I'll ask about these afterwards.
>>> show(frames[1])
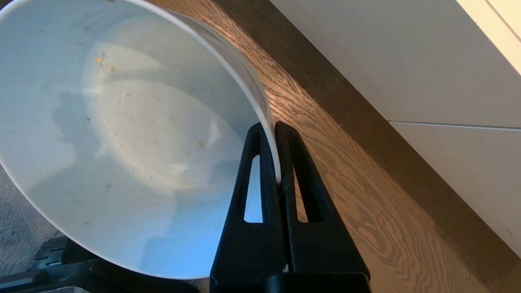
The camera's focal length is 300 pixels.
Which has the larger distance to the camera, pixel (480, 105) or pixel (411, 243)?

Pixel (411, 243)

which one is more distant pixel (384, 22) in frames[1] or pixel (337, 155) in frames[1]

Pixel (337, 155) in frames[1]

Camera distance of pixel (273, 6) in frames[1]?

24.9 inches

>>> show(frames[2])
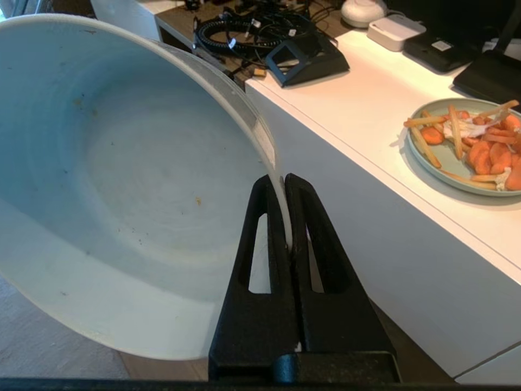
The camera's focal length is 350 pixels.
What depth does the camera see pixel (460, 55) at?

26.0 inches

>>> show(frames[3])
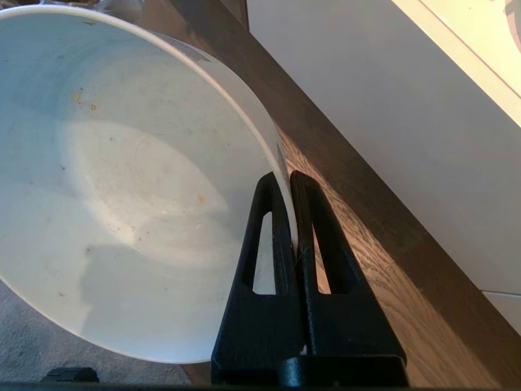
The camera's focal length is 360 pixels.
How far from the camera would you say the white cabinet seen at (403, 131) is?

17.7 inches

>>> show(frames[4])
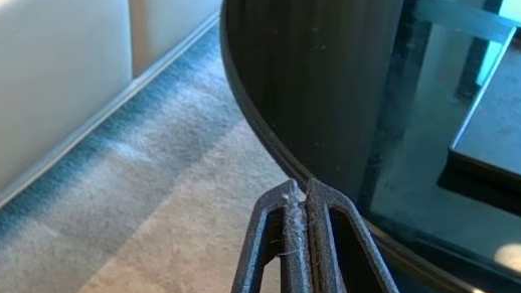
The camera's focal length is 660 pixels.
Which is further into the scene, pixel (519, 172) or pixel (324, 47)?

Pixel (324, 47)

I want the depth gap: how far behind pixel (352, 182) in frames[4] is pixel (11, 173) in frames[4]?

16.6 inches

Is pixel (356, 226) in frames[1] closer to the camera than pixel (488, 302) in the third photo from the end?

No

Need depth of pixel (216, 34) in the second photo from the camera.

30.3 inches

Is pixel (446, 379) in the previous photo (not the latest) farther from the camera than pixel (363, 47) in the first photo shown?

Yes

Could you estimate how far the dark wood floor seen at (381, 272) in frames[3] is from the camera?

26.6 inches

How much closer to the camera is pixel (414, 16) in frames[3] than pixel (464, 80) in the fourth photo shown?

14.2 inches

